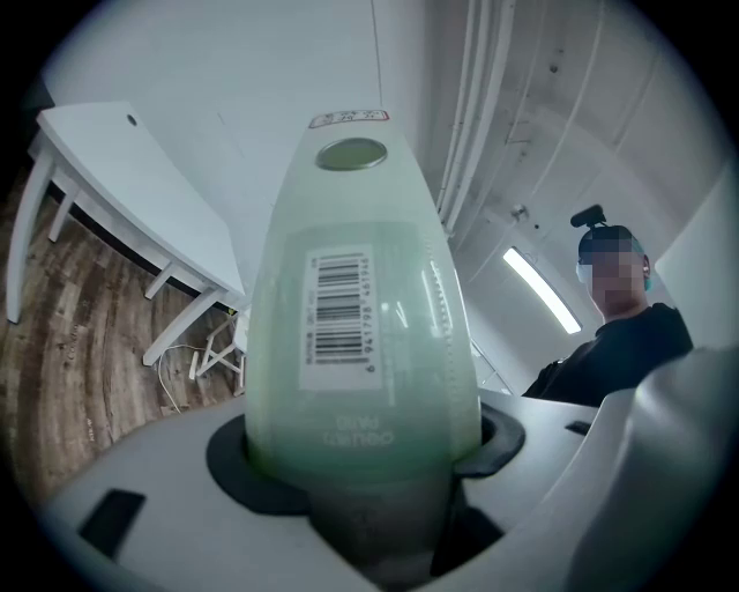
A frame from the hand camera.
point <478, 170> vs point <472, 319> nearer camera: point <478, 170>
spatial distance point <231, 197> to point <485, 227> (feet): 10
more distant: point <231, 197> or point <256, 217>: point <256, 217>
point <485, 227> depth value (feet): 7
